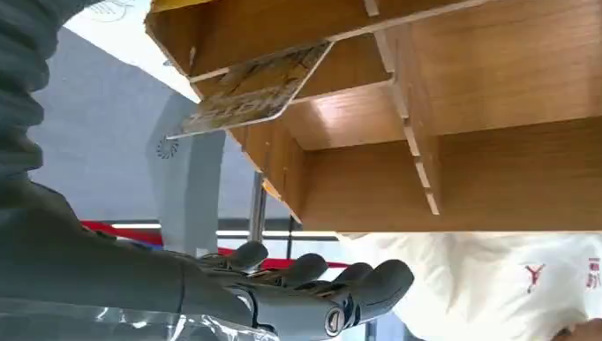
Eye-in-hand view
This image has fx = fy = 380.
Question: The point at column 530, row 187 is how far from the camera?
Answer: 212 millimeters

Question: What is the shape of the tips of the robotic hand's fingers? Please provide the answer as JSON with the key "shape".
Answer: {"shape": "rounded"}

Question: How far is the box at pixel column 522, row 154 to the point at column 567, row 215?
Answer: 40 millimeters

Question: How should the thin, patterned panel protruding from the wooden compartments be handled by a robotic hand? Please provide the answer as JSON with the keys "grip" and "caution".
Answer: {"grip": "Pinch the protruding edge gently between the thumb and fingers", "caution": "Draw it out slowly and avoid bending it or striking the wooden dividers"}

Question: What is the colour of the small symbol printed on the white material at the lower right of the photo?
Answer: Red.

